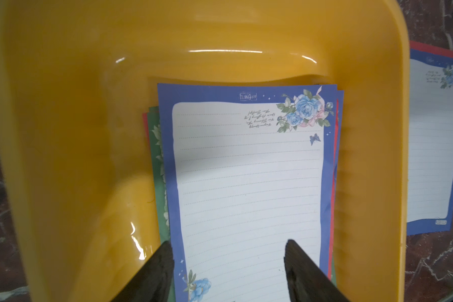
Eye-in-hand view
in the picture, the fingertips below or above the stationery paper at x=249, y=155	below
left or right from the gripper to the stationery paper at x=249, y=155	right
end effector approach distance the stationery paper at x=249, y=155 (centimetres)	8.3
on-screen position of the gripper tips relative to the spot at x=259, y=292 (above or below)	above
